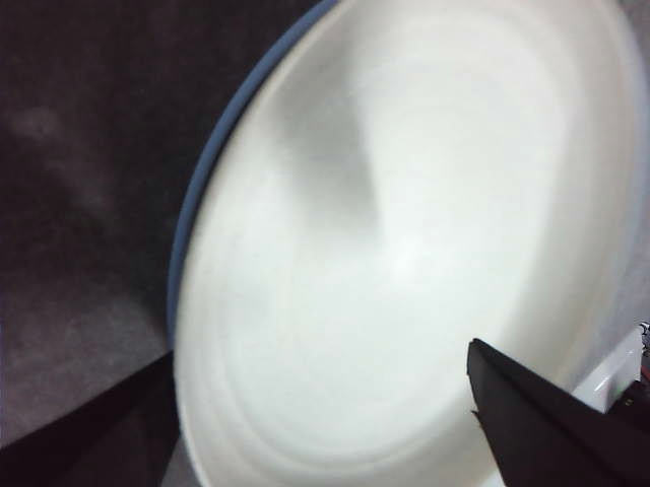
Query: The white plate located at (406, 255) vs the surface at (236, 294): is the first one nearer the camera?
Result: Nope
Query: From where the camera is, is the blue plate located at (197, 183) the more distant one compared to the surface at (485, 450)?
Result: Nope
Query: how far away is the surface at (75, 111) from the camera in this shot
(in millimetres) A rough figure will do.
Result: 113
Query: Please determine whether the surface at (470, 115) is closer to the camera than the surface at (199, 364).
Result: Nope
Query: Depth estimate for the surface at (3, 385), please. (in millimetres) A rough figure will do.
Result: 124
Query: How far does the blue plate located at (197, 183) sit from the white plate located at (406, 255) (millimetres)? A rough figure will do.
Result: 81
